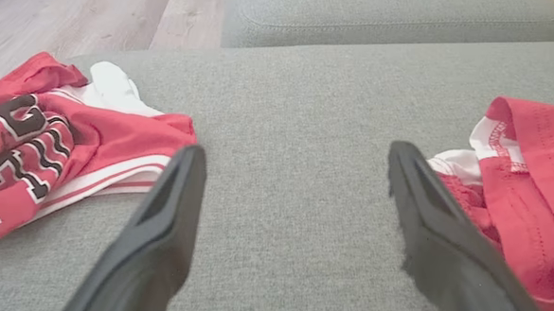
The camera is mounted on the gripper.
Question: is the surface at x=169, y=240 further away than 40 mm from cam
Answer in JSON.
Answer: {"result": true}

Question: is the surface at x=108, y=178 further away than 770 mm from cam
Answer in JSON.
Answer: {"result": false}

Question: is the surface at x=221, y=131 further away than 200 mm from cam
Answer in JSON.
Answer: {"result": true}

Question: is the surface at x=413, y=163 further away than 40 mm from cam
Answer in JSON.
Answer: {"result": true}

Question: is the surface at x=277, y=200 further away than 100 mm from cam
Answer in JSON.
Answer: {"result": true}

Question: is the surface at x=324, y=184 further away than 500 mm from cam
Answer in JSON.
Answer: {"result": false}

